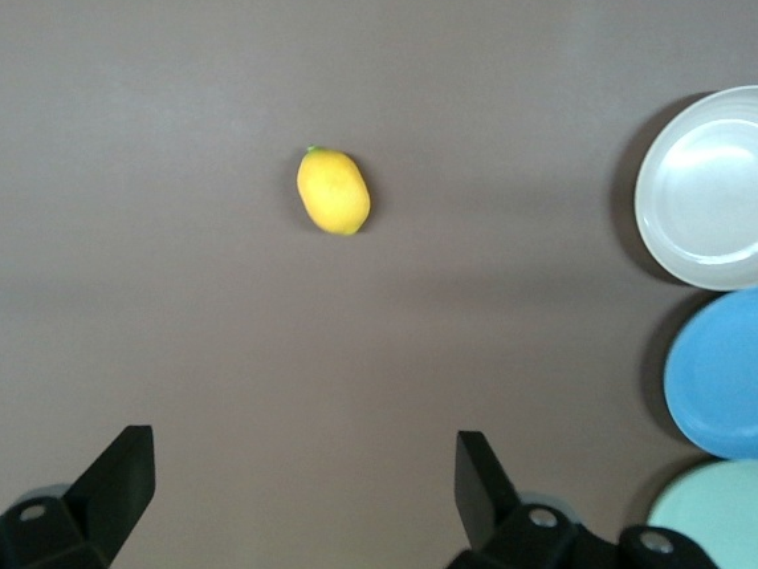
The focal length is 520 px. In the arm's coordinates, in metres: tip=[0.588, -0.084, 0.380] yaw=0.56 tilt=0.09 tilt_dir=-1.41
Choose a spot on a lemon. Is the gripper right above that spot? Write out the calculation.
Lemon: pixel (331, 189)
Going straight down, the gripper lands at: (341, 258)
Gap right in the picture ≈ -0.005 m
Gap up in the picture ≈ 0.074 m
Picture right, in the arm's axes = (cos(yaw), sin(yaw)) = (cos(0.56), sin(0.56)) = (0.847, 0.531)
Picture up, in the arm's axes = (-sin(yaw), cos(yaw)) = (-0.531, 0.847)
Move = gap right × picture right + gap up × picture up = -0.005 × (0.847, 0.531) + 0.074 × (-0.531, 0.847) = (-0.044, 0.060) m
Goal = tip + move = (0.588, -0.084) + (-0.044, 0.060) = (0.544, -0.024) m
Length of the move = √((-0.044)² + 0.060²) = 0.074 m
Lined up (within 0.02 m)? 0.074 ≥ 0.02, so no
